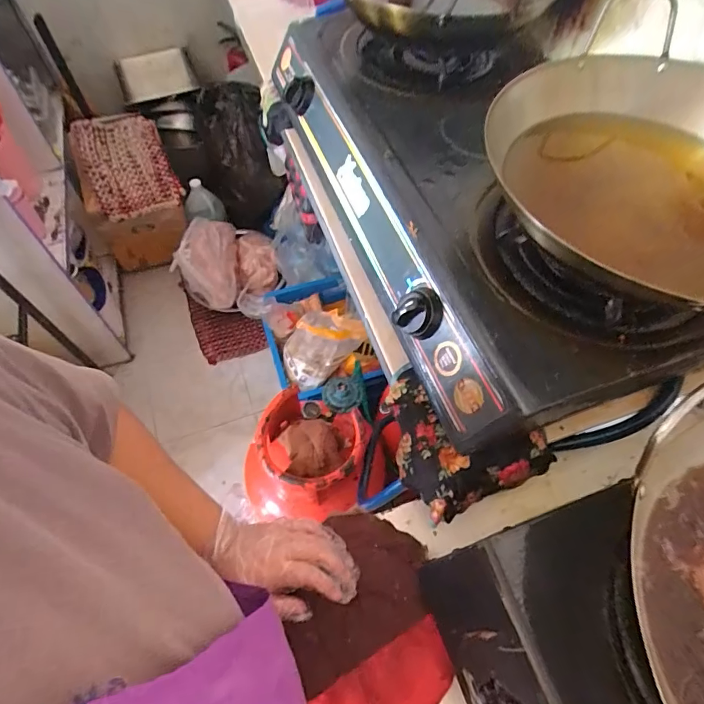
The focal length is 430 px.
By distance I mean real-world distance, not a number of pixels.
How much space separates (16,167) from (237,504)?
51.38 inches

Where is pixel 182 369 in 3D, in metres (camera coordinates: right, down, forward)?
(-0.603, 0.061, 1.539)

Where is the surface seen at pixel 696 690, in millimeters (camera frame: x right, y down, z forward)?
(222, 217, 278)

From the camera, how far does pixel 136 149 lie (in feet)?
4.97

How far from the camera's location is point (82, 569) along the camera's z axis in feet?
0.58

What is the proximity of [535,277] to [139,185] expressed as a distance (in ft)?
4.64

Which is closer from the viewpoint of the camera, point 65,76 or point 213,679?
point 213,679

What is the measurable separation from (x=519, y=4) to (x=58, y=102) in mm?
1648

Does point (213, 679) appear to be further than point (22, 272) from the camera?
No

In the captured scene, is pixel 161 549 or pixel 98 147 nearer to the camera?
pixel 161 549

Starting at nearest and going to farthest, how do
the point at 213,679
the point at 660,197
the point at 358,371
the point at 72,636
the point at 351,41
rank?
the point at 72,636 < the point at 213,679 < the point at 660,197 < the point at 351,41 < the point at 358,371

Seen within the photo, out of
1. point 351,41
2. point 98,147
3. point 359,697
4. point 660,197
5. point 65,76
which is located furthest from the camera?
point 65,76

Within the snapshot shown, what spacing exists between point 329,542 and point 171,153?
1777 mm

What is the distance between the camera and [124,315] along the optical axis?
1711 millimetres

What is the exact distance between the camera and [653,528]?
0.33 meters

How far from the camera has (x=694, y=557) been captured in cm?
31.8

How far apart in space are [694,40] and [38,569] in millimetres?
705

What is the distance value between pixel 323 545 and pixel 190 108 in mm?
1646

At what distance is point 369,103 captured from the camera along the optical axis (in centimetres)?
57.0

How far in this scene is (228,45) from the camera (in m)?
1.65

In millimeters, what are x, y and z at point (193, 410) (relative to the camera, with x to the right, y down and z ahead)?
(-527, 194, 1441)

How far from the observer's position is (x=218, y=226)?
57.78 inches

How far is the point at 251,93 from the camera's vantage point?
147.9cm
